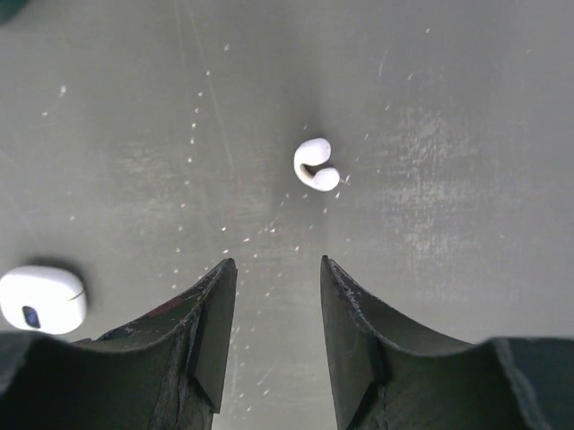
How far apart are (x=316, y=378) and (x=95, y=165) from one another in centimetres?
19.8

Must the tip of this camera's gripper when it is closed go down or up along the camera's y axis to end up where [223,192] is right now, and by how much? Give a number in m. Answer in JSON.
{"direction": "up", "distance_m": 0.035}

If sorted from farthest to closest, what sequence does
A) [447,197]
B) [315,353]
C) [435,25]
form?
[315,353], [447,197], [435,25]

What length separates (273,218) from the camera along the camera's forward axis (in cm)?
20.5

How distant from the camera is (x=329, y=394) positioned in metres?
0.244

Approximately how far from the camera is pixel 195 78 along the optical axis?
0.184 m

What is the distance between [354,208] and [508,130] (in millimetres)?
85

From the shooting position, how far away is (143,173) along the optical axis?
8.11 inches

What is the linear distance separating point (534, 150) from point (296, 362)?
0.618 feet

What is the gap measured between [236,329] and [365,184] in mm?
128

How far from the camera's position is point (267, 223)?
0.679ft

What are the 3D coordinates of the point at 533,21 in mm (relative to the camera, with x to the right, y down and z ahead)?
(112, -89, 157)

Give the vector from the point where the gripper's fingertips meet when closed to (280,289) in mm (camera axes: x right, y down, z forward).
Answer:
(0, 25, 72)

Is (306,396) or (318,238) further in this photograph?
(306,396)

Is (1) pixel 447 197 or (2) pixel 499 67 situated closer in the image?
(2) pixel 499 67

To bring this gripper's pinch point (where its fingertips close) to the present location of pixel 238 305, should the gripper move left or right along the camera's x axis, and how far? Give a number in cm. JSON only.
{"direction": "left", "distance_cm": 2.8}

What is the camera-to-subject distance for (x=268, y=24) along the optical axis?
17.1cm

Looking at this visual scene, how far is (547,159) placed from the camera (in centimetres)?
17.6

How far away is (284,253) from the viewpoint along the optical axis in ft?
0.695

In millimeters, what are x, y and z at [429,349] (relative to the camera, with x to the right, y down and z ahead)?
(25, 23, 61)

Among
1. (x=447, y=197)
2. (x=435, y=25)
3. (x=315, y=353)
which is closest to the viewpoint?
(x=435, y=25)

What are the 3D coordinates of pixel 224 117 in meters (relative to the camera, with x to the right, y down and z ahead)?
(-0.034, -0.054, 0.189)

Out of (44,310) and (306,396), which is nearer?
(44,310)

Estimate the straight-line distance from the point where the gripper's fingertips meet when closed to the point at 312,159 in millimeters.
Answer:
62

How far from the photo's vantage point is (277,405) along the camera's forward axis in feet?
0.833

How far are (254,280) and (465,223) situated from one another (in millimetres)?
128

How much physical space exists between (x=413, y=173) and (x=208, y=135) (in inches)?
4.43
